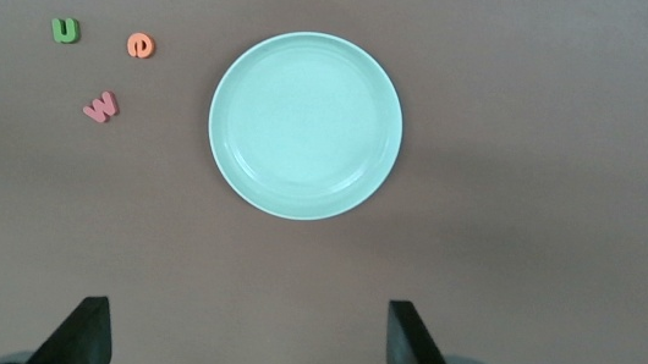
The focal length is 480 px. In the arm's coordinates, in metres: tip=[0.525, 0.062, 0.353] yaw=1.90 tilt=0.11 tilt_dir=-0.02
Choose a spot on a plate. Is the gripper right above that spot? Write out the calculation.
Plate: at (307, 123)
Where the gripper would land: (283, 122)
Gap right in the image ≈ 0.026 m
Gap up in the image ≈ -0.001 m
Image right, in the arm's axes = (cos(yaw), sin(yaw)) = (cos(1.90), sin(1.90)) = (-0.323, 0.946)
Image up, in the arm's axes = (-sin(yaw), cos(yaw)) = (-0.946, -0.323)
Move = gap right × image right + gap up × image up = 0.026 × (-0.323, 0.946) + (-0.001) × (-0.946, -0.323) = (-0.007, 0.025) m
Goal = tip + move = (0.525, 0.062) + (-0.007, 0.025) = (0.518, 0.087) m
Distance to move = √((-0.007)² + 0.025²) = 0.026 m
Lined up (within 0.02 m)? 0.026 ≥ 0.02, so no
